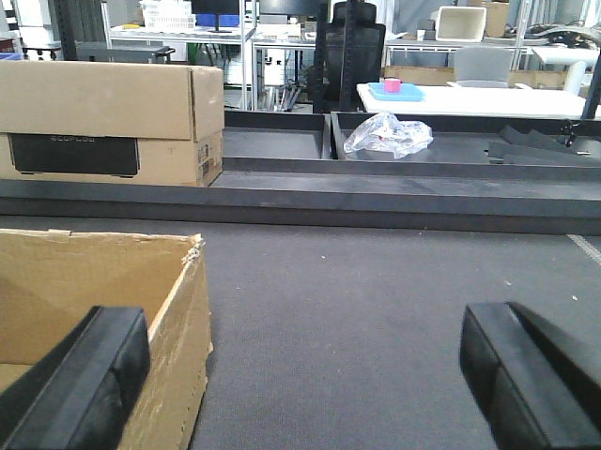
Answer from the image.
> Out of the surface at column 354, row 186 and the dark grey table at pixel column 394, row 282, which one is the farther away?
surface at column 354, row 186
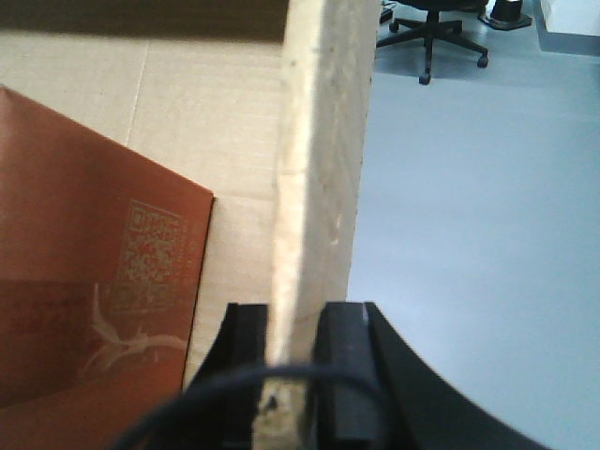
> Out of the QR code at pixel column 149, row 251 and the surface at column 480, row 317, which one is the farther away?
surface at column 480, row 317
